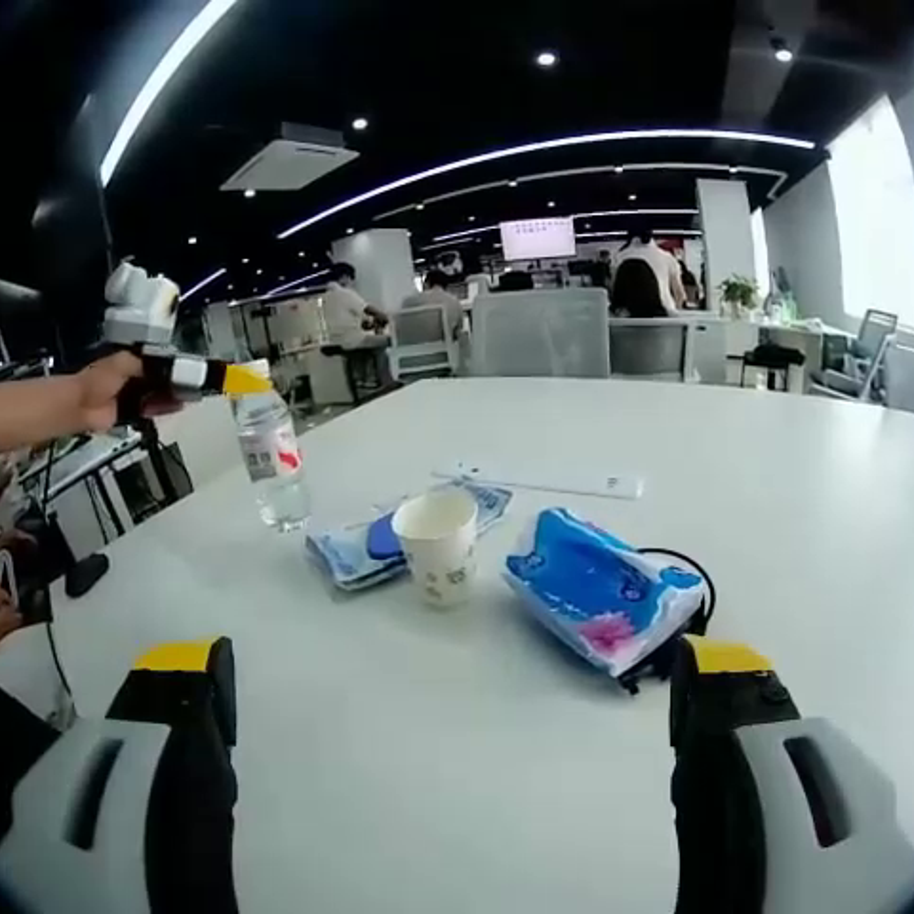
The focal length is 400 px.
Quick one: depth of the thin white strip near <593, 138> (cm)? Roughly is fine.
approx. 276 centimetres
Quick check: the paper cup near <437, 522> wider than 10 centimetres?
no
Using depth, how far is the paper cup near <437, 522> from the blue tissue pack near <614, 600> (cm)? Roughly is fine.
approx. 17 centimetres
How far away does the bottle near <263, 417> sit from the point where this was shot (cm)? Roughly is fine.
approx. 36 centimetres
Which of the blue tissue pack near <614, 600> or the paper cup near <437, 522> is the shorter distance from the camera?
the blue tissue pack
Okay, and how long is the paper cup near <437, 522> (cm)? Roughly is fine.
approx. 10 centimetres
